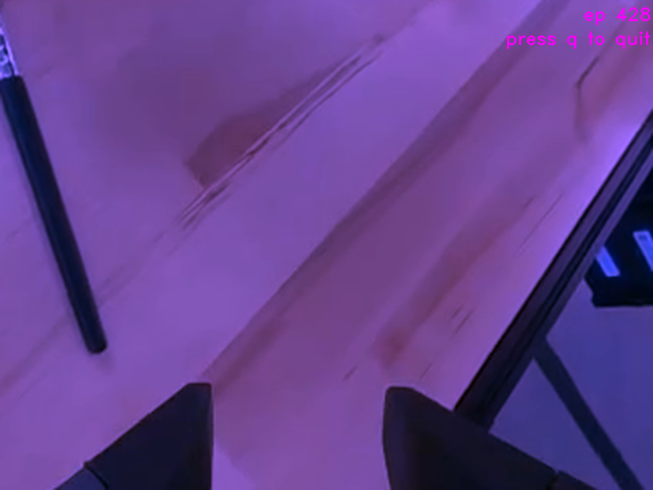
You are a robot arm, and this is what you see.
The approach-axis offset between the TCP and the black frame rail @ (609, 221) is 22.9 centimeters.
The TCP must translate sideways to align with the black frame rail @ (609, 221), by 17.1 centimeters to the right.
